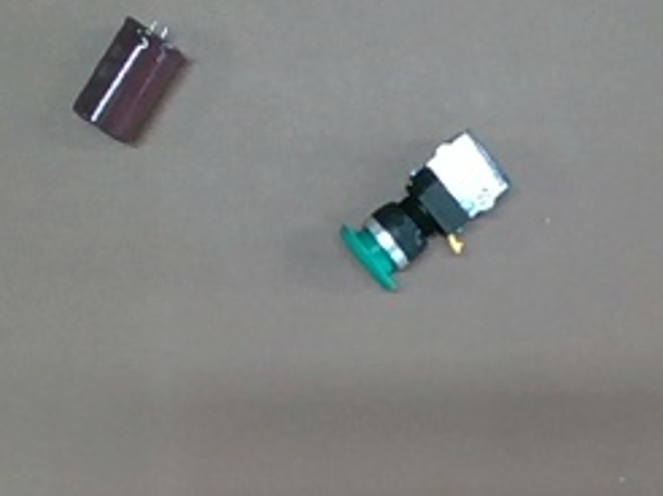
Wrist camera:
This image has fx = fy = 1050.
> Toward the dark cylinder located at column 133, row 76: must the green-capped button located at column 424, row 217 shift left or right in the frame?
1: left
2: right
1
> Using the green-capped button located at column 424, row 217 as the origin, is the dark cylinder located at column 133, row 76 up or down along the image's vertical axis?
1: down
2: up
2
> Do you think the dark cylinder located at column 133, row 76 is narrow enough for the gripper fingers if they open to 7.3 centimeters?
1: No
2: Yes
2
